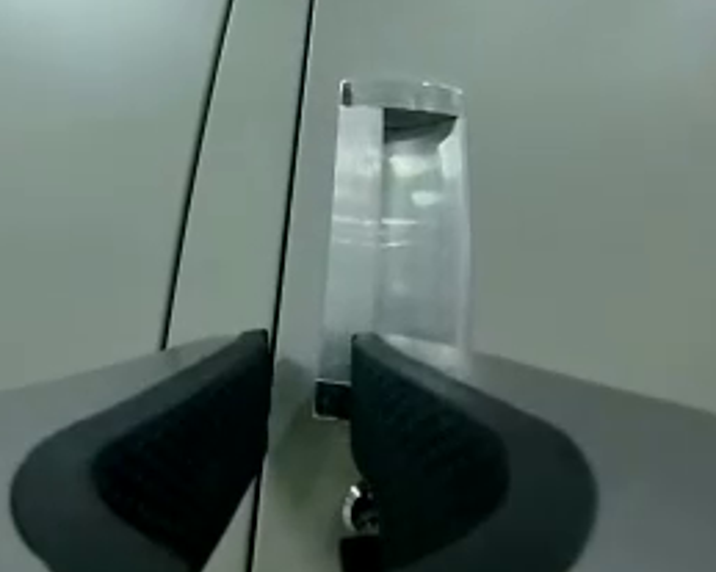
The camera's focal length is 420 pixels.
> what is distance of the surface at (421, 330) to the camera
approx. 0.118 m
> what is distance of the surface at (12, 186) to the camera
approx. 0.121 m
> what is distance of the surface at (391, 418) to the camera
approx. 0.107 m
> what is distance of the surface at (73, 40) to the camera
approx. 0.123 m
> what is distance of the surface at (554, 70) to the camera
approx. 0.133 m
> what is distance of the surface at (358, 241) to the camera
approx. 0.115 m
